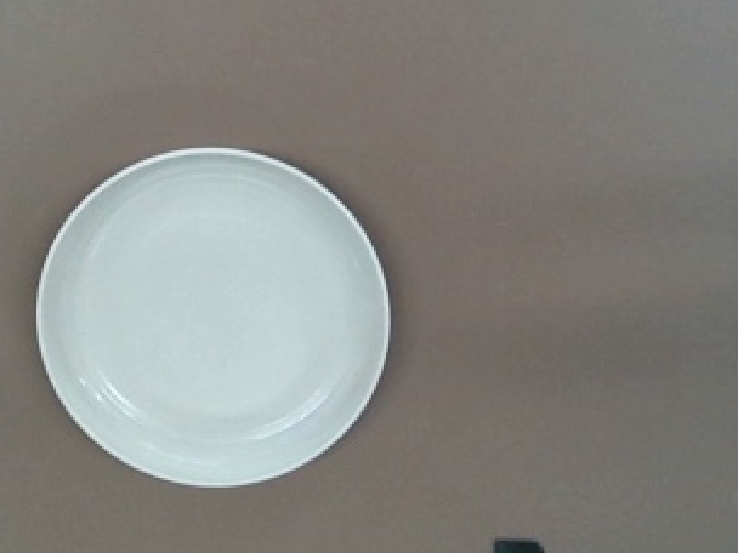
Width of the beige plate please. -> About 19.9cm
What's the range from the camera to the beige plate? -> About 54.9cm
